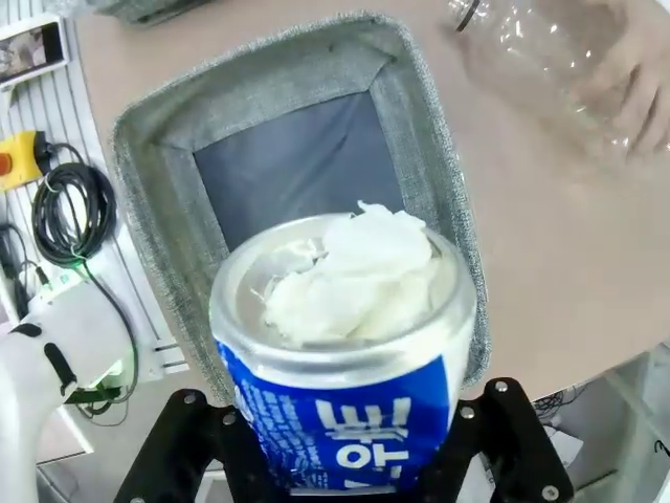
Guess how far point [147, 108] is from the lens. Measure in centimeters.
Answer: I'd estimate 23.0 centimeters.
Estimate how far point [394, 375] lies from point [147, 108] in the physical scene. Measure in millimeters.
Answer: Roughly 250 millimeters.
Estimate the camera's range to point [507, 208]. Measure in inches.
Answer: Close to 12.4 inches.
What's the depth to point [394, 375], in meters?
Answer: It's about 0.078 meters away.
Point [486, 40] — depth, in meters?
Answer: Maybe 0.273 meters.
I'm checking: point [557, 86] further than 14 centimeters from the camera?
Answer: Yes.
